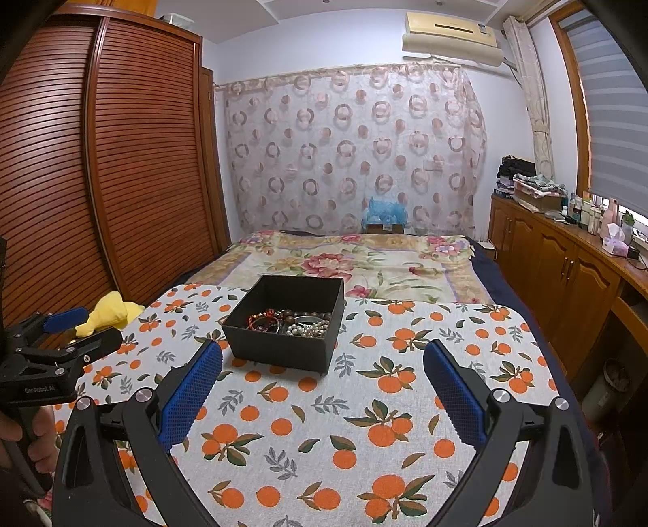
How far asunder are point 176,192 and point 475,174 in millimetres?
2154

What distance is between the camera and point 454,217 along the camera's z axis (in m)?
1.89

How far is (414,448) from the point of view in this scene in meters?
0.18

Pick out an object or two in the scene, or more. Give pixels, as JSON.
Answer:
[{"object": "ring-patterned curtain", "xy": [352, 149]}]

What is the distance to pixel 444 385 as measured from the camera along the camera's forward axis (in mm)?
84

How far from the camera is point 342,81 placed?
5.345 feet

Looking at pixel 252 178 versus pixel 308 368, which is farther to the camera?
pixel 252 178

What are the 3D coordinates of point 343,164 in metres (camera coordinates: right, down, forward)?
(0.172, -0.921, 1.968)

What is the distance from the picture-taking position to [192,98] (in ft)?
3.24

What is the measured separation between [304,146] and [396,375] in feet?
6.86

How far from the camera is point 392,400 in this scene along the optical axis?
23.1 centimetres

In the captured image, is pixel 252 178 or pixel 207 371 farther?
pixel 252 178

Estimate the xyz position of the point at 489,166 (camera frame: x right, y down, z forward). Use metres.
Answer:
(1.437, -0.920, 1.657)

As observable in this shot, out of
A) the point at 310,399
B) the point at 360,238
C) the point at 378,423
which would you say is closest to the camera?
the point at 378,423

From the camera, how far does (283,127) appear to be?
189.8cm

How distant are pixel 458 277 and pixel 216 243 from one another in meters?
1.34

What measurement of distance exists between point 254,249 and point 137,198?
28.69 inches

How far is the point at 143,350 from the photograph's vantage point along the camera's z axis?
0.31 m
